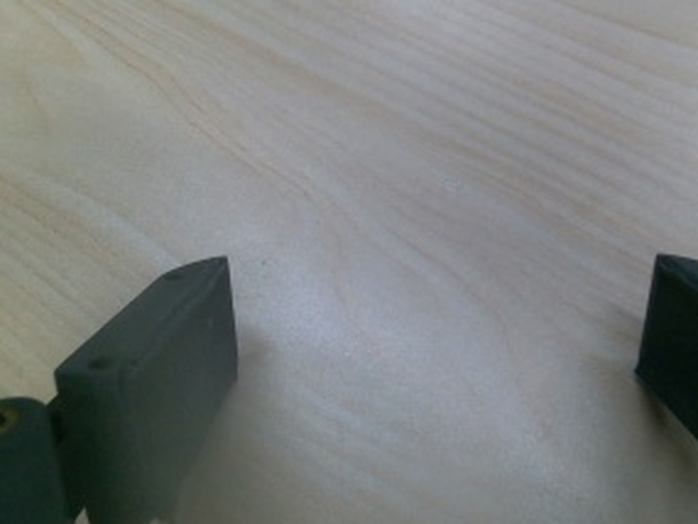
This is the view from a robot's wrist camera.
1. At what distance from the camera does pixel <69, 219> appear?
around 12.5cm
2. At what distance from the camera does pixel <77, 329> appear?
around 11.2cm
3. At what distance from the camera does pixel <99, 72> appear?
around 14.7cm
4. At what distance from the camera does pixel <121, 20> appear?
around 15.7cm
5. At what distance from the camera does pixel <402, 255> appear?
around 11.4cm
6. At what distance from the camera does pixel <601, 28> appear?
around 14.3cm
